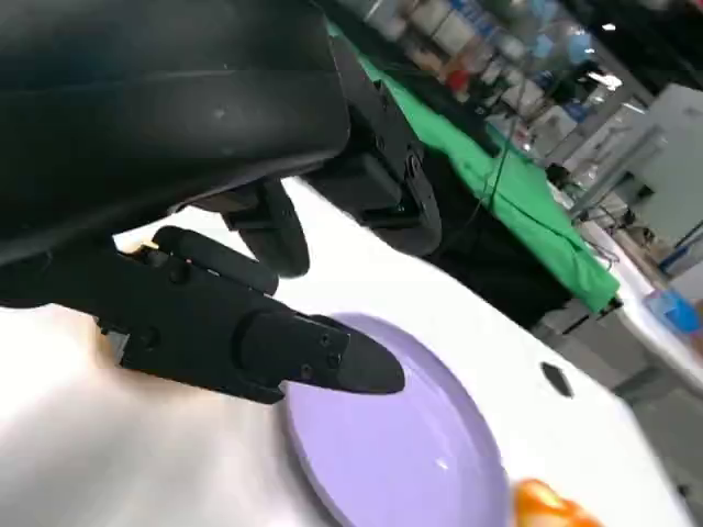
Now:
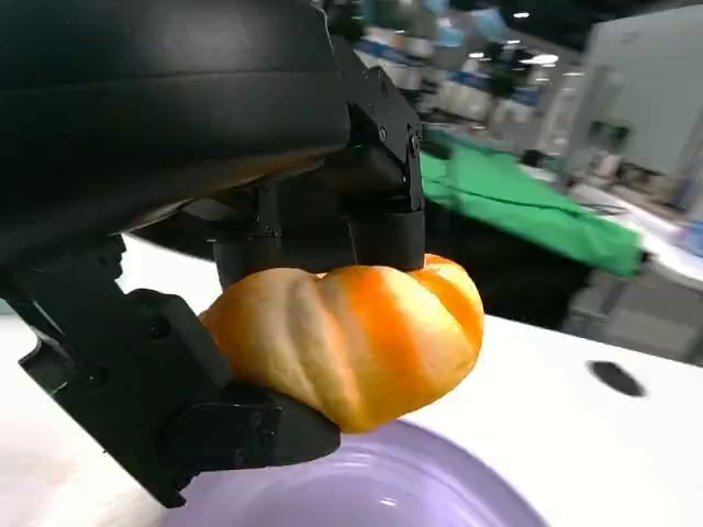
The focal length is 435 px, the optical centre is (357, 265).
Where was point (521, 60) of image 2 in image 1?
[589, 73]
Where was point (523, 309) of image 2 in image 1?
[505, 306]
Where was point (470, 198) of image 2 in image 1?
[502, 202]
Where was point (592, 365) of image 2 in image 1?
[543, 365]
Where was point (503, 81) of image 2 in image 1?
[564, 89]
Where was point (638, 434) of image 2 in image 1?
[557, 419]
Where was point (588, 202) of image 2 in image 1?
[591, 240]
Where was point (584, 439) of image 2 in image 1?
[522, 408]
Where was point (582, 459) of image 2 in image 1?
[517, 418]
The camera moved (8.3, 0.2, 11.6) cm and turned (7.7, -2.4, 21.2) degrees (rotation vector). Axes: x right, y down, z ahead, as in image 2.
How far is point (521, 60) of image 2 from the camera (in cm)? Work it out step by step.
Match in image 1: (589, 73)
Lens distortion: small
Without the rotation = (589, 73) rotated by (-7.7, 2.4, -21.2) degrees = (526, 66)
Parallax in y = 66 - 60 = 6 px, too small to triangulate
Estimated depth: about 478.2 cm
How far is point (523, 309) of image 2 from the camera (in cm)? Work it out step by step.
Match in image 1: (505, 306)
Lens distortion: small
Without the rotation = (505, 306) rotated by (-7.7, 2.4, -21.2) degrees = (543, 304)
Parallax in x = 543 - 523 = 20 px
Pixels from centre = 543 - 357 = 186 px
Depth = (focal length * move right - pixels from centre * move ahead) / parallax = (435 * 8.3 - 186 * 11.6) / 20 = (3610.5 - 2157.6) / 20 = 1452.9 / 20 = 72.6 cm
